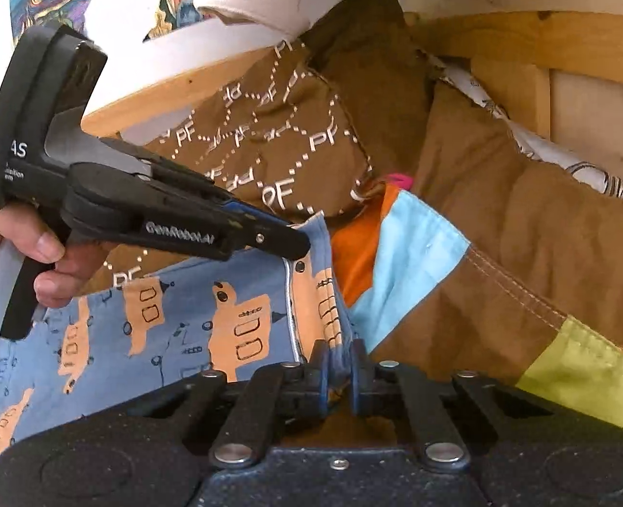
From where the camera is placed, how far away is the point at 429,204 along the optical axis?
20.3 cm

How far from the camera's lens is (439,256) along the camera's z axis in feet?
0.54

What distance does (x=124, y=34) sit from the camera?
51.2 cm

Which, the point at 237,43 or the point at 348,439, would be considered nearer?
the point at 348,439

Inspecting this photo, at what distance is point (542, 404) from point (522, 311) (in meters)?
0.06

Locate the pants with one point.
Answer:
(152, 330)

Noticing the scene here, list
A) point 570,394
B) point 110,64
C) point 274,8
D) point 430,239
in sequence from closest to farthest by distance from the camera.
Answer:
point 570,394
point 430,239
point 274,8
point 110,64

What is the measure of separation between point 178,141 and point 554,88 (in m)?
0.49

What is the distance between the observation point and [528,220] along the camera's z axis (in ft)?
0.47

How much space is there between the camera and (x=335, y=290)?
0.19 m

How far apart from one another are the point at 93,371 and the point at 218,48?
0.56m

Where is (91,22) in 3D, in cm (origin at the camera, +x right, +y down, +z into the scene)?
(-42.6, -43.4, 48.2)

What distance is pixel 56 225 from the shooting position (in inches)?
6.62

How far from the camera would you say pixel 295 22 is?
322 mm

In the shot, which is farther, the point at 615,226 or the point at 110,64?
the point at 110,64

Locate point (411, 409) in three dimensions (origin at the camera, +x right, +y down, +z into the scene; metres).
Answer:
(0.021, 0.033, 0.070)

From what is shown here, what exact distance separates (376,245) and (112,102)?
563 millimetres

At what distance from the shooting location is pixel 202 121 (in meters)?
0.48
